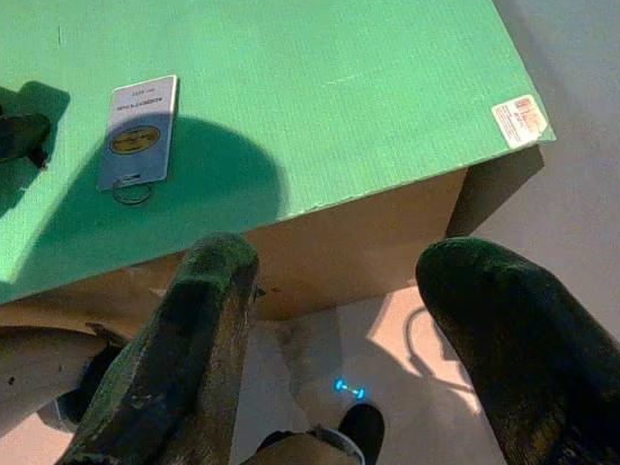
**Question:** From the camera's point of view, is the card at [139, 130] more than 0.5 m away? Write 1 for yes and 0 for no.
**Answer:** 0

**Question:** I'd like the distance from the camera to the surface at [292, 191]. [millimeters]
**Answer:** Approximately 254 mm.

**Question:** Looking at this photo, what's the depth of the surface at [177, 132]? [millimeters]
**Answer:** 282 mm.

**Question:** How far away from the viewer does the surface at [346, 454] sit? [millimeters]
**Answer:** Approximately 394 mm.

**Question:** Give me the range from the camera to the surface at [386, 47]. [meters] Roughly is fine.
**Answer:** The camera is 0.27 m from the surface at [386, 47].

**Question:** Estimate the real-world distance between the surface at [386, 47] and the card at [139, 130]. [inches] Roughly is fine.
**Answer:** ~6 in

